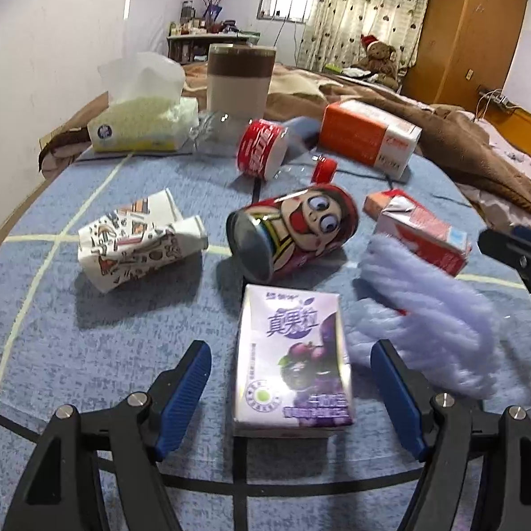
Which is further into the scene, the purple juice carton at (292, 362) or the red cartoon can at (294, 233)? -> The red cartoon can
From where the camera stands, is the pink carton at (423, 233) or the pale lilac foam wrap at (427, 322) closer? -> The pale lilac foam wrap
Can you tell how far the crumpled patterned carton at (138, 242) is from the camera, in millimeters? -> About 133 millimeters
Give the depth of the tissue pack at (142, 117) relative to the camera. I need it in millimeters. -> About 253 millimeters
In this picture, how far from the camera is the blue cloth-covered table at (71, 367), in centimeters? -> About 11.4 centimeters
